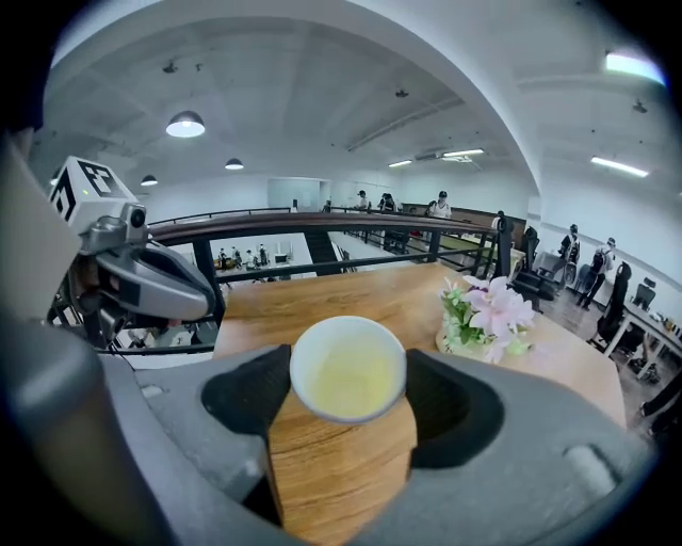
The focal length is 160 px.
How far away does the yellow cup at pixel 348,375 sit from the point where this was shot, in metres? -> Roughly 0.09 m
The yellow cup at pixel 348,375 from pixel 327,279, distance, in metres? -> Roughly 0.52 m
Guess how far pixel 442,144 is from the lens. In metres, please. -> Roughly 3.78 m
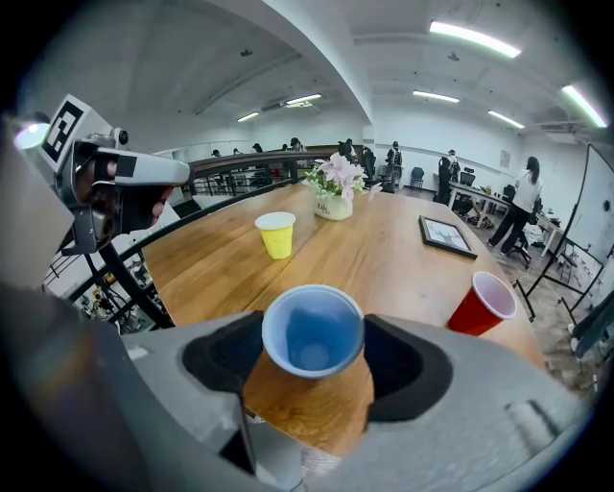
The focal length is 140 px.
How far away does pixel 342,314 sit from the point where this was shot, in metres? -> Roughly 0.10 m
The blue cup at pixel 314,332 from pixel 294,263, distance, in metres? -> Roughly 0.18 m
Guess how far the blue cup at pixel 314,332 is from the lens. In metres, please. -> Roughly 0.11 m
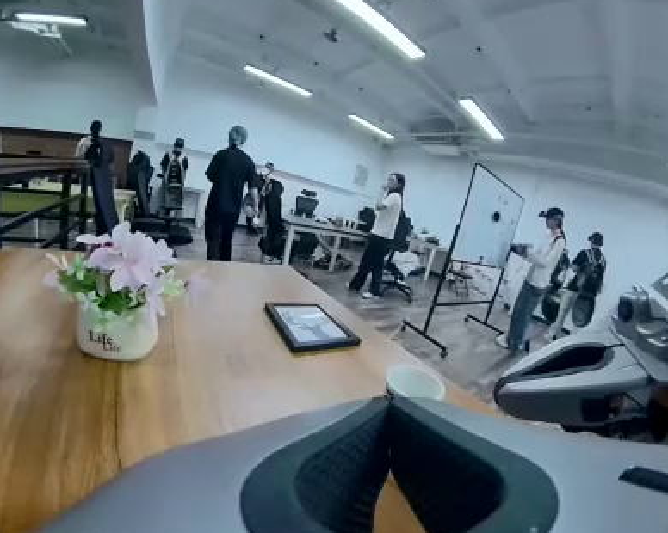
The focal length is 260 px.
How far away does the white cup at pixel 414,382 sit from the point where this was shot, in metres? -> Roughly 0.32 m
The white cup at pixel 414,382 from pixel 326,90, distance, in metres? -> Roughly 5.93 m
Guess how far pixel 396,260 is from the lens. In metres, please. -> Roughly 3.64 m
